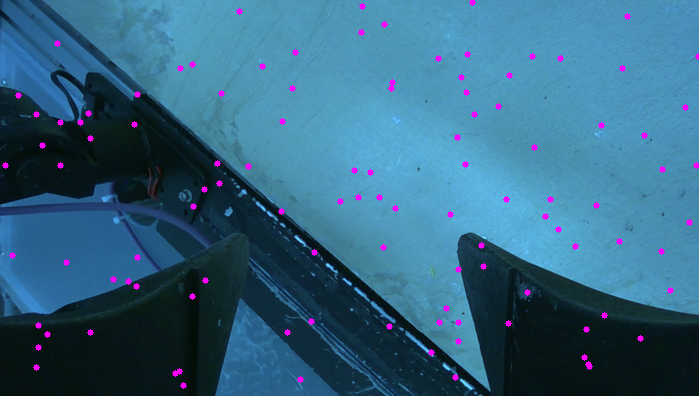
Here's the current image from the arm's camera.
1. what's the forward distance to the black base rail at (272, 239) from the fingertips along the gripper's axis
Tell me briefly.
Looks like 103 mm.
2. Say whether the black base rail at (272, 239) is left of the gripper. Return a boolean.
true
